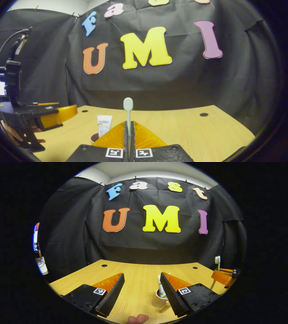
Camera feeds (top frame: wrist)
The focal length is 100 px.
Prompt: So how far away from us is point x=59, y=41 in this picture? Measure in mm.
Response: 814

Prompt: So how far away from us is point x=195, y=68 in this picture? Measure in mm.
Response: 547

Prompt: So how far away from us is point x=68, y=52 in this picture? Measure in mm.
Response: 942

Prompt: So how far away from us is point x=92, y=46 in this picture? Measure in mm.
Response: 830

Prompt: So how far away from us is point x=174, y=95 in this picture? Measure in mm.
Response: 610

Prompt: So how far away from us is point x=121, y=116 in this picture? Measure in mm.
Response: 600

